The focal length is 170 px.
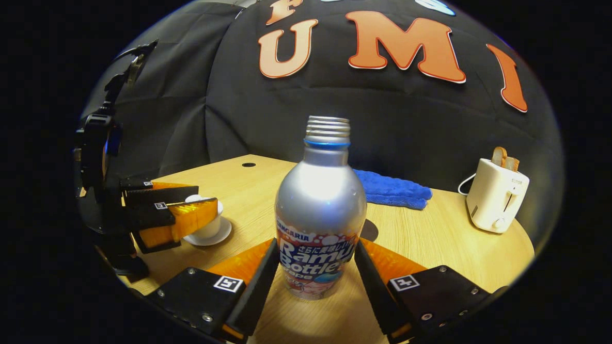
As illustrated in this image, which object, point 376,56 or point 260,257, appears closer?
point 260,257

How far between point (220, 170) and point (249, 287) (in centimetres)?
53.4

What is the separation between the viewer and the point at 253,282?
0.243 feet

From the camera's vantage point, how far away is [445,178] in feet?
1.214

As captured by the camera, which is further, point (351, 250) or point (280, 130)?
point (280, 130)

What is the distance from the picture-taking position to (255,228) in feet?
0.830

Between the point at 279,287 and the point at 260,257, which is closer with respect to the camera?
the point at 260,257

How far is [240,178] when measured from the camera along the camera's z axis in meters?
0.462

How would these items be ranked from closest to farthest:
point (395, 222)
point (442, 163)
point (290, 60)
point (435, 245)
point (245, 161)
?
point (435, 245)
point (395, 222)
point (442, 163)
point (290, 60)
point (245, 161)

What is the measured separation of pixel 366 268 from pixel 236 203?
0.300m

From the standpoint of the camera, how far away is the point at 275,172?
0.521 meters

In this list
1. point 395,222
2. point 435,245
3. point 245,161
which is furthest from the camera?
point 245,161

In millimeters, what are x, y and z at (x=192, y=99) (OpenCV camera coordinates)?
(-585, -414, 618)

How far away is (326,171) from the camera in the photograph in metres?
0.090

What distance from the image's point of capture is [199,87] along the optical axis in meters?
0.621

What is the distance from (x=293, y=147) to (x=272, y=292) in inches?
20.51

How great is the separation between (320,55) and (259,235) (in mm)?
555

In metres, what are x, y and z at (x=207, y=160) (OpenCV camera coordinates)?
(-0.548, -0.070, 0.804)

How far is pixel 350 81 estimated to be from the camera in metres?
0.391

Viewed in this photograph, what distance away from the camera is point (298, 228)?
3.44 inches

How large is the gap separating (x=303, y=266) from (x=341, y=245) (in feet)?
0.111

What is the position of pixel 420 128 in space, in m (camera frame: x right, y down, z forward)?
(0.301, -0.131, 0.350)

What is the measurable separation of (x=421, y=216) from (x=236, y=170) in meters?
0.548
